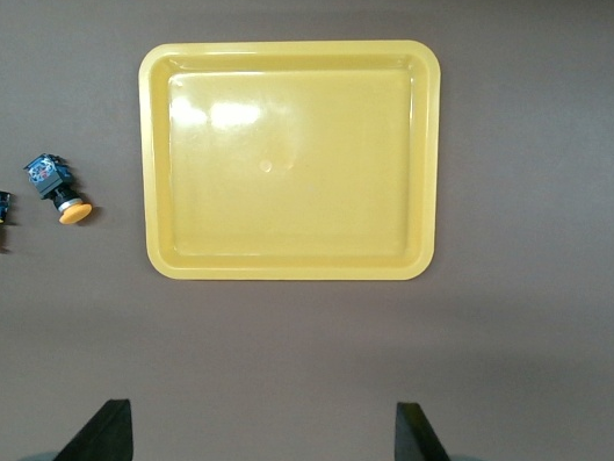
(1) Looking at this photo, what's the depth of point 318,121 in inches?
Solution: Around 20.9 in.
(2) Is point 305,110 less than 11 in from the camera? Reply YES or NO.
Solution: NO.
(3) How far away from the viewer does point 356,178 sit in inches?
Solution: About 21.1 in from the camera.
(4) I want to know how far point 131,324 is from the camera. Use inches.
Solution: Point 131,324 sits about 22.0 in away.
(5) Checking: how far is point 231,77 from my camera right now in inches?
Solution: Point 231,77 sits about 20.8 in away.
